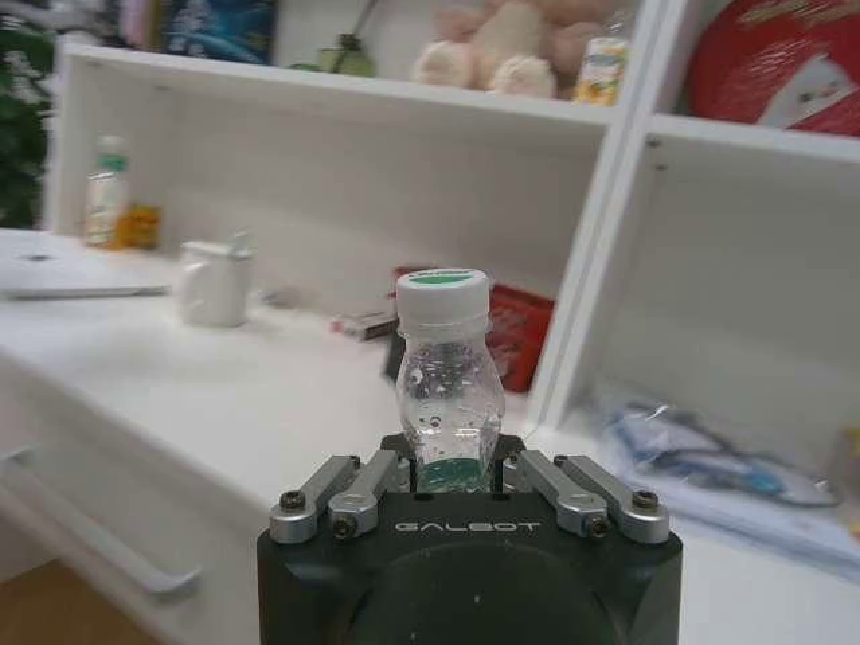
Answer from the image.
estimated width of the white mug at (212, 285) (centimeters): 8.5
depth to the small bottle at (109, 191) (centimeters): 93.9
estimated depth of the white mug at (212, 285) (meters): 0.670
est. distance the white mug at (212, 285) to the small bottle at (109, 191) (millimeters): 445
